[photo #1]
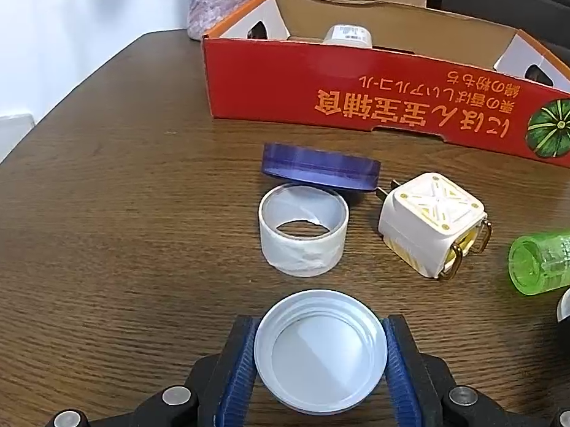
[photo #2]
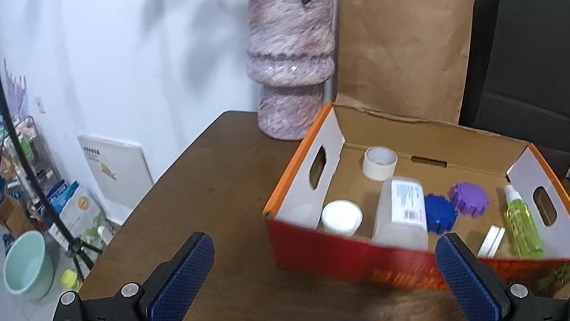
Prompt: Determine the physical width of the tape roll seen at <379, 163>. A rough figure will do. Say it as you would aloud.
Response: Four centimetres.

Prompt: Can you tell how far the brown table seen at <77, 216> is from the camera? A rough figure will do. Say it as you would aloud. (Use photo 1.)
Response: Twenty centimetres.

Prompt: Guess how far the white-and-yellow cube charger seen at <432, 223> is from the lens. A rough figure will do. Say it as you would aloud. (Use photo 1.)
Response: Seventeen centimetres.

